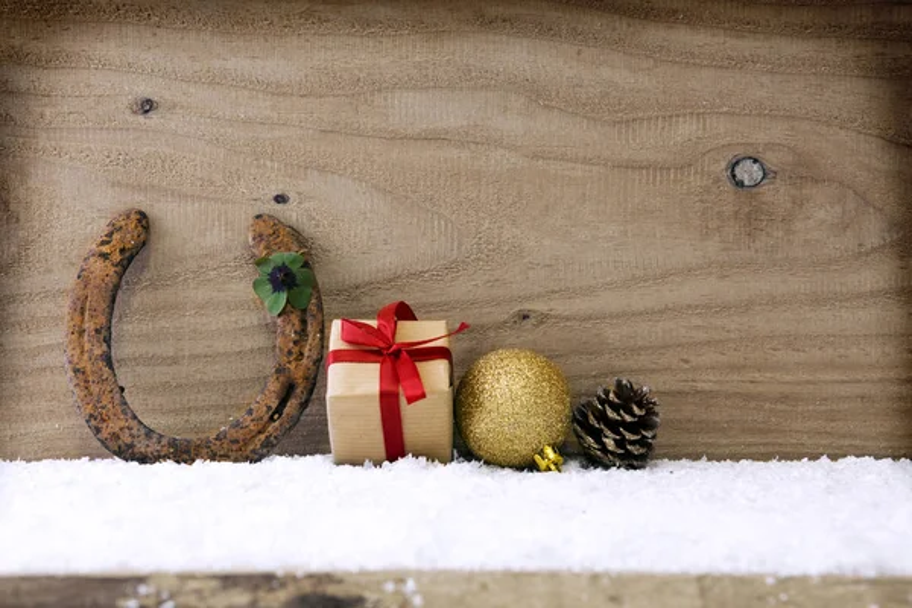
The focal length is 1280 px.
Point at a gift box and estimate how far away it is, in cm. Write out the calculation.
Location: (389, 388)
Edge pixels: (386, 459), (394, 303)
Apparent size = √((394 − 386)² + (459 − 303)²) = 156 px
Physical size ≈ 7.7 cm
Distance = focal length × physical size ÷ apparent size = 1280 × 7.7 ÷ 156 = 63.2 cm
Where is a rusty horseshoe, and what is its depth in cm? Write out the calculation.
Location: (105, 380)
Edge pixels: (69, 323), (312, 389)
Apparent size = √((312 − 69)² + (389 − 323)²) = 252 px
Physical size ≈ 13.1 cm
Distance = focal length × physical size ÷ apparent size = 1280 × 13.1 ÷ 252 = 66.5 cm
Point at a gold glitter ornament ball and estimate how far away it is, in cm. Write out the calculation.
Location: (513, 406)
Edge pixels: (473, 452), (551, 362)
Apparent size = √((551 − 473)² + (452 − 362)²) = 119 px
Physical size ≈ 5.9 cm
Distance = focal length × physical size ÷ apparent size = 1280 × 5.9 ÷ 119 = 63.5 cm
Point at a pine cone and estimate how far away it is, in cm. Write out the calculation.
Location: (617, 426)
Edge pixels: (595, 462), (643, 386)
Apparent size = √((643 − 595)² + (462 − 386)²) = 90 px
Physical size ≈ 4.5 cm
Distance = focal length × physical size ÷ apparent size = 1280 × 4.5 ÷ 90 = 64.0 cm
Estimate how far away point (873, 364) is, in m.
0.69
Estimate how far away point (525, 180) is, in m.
0.70
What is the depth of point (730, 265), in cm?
69.6
